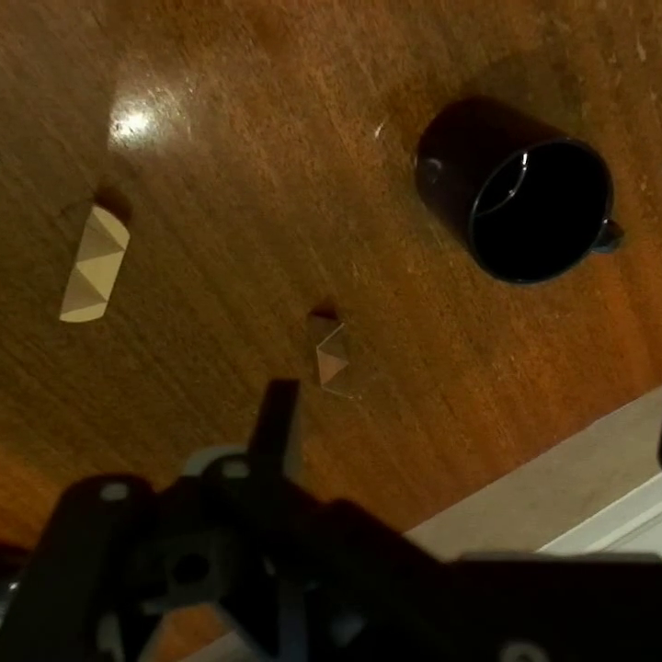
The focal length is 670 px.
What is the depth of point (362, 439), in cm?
52.5
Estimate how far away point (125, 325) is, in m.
0.43
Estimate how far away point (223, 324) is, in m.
0.45
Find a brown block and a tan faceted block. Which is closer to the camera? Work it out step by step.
Brown block: pixel (333, 359), depth ≈ 45.9 cm
Tan faceted block: pixel (96, 265), depth ≈ 38.2 cm
Compare the depths: 38.2 < 45.9
Closer to the camera: tan faceted block
